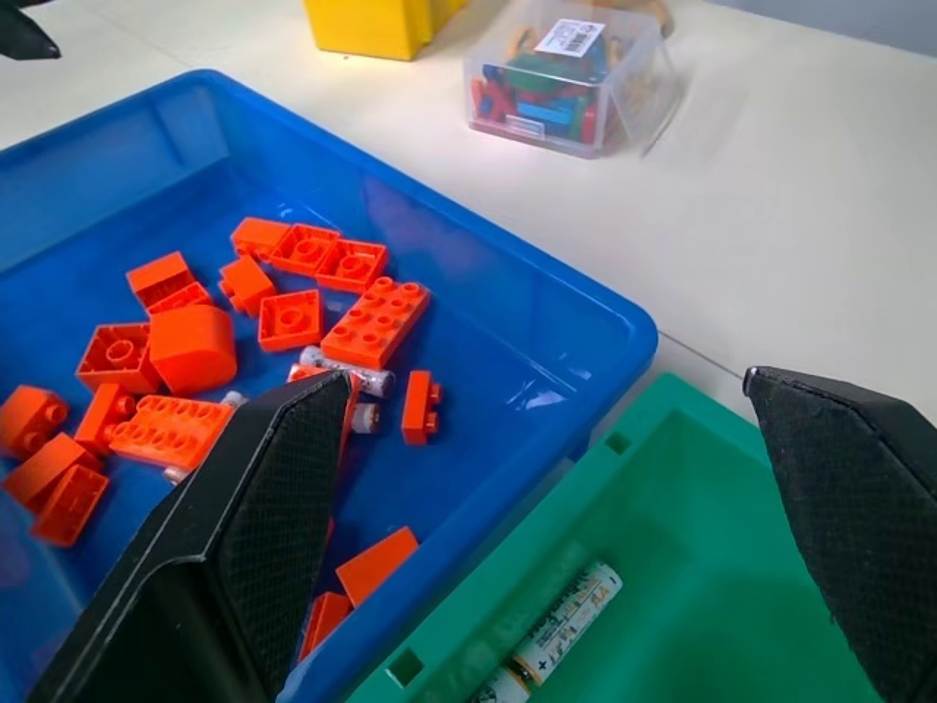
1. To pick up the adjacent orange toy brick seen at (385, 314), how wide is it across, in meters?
0.031 meters
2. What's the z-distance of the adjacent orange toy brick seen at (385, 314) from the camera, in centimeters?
28.9 centimeters
